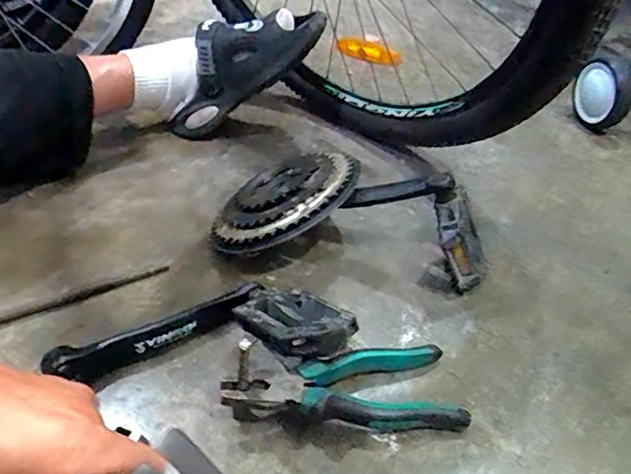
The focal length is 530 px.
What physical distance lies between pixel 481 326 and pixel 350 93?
0.409m

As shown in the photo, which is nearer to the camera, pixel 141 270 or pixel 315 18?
pixel 141 270

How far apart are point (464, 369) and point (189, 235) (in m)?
0.321

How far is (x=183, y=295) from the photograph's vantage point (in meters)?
0.525

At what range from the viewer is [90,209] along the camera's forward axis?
600 millimetres

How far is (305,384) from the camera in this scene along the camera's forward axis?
16.09 inches

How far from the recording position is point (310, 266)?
1.830 feet

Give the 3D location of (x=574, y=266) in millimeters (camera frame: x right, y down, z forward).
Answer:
(288, 32, 585)

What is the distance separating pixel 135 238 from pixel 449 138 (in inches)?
16.30

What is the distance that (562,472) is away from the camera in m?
0.396

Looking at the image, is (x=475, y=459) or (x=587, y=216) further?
(x=587, y=216)

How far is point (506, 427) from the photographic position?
0.429 m

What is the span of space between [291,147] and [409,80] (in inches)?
7.49

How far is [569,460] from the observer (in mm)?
405

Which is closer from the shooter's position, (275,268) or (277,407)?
(277,407)

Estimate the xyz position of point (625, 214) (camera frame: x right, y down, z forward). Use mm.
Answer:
(389, -28, 661)

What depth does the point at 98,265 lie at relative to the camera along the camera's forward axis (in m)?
0.544

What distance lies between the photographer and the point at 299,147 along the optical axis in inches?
29.95

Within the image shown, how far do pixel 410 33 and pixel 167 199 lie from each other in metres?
0.347

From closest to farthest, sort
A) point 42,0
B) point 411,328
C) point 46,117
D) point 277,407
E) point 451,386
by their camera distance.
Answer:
point 277,407 → point 451,386 → point 411,328 → point 46,117 → point 42,0

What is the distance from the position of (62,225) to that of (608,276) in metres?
0.606

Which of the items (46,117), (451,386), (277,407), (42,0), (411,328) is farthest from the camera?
(42,0)

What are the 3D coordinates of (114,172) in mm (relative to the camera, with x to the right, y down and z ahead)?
(-253, -81, 663)
